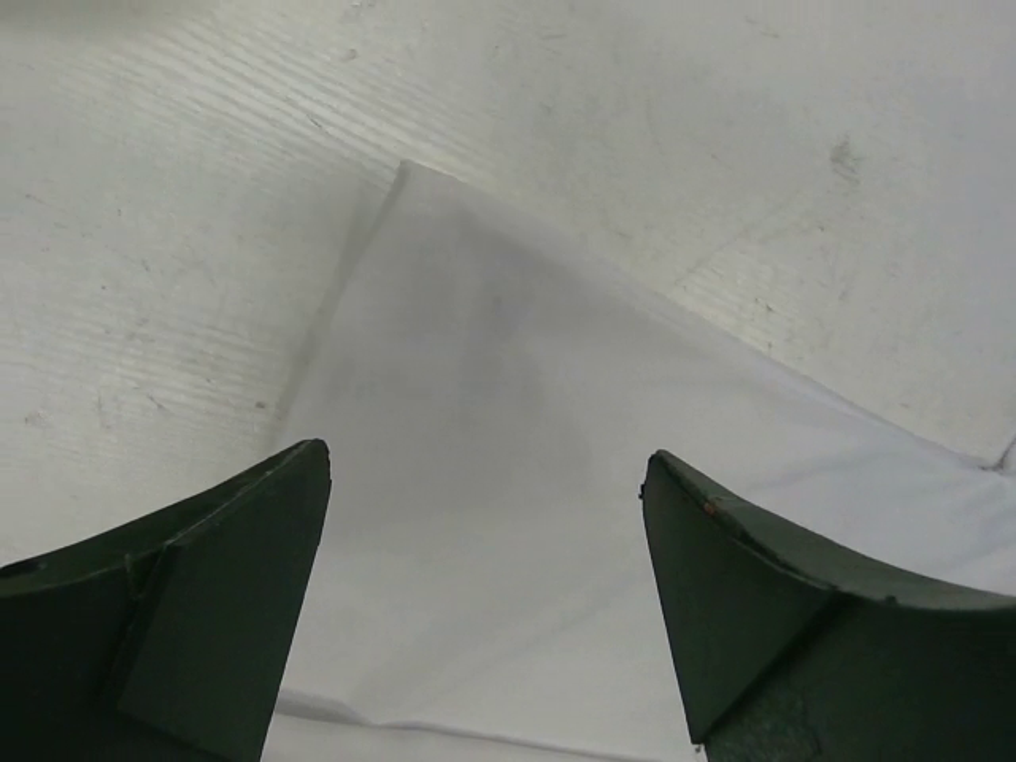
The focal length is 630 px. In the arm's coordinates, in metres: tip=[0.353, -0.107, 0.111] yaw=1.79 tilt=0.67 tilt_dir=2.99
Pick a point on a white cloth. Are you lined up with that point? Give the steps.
White cloth: at (496, 388)
Going straight down, the gripper lands at: (426, 368)
Error right in the image ≈ 0.028 m
Error up in the image ≈ -0.009 m
Image right, in the arm's axes = (cos(yaw), sin(yaw)) = (cos(1.79), sin(1.79)) = (-0.217, 0.976)
Image up, in the arm's axes = (-sin(yaw), cos(yaw)) = (-0.976, -0.217)
Move = error right × image right + error up × image up = 0.028 × (-0.217, 0.976) + (-0.009) × (-0.976, -0.217) = (0.003, 0.029) m
Target = tip + move = (0.353, -0.107) + (0.003, 0.029) = (0.356, -0.078) m
Distance to move = √(0.003² + 0.029²) = 0.029 m
Lined up (within 0.02 m)? 0.029 ≥ 0.02, so no
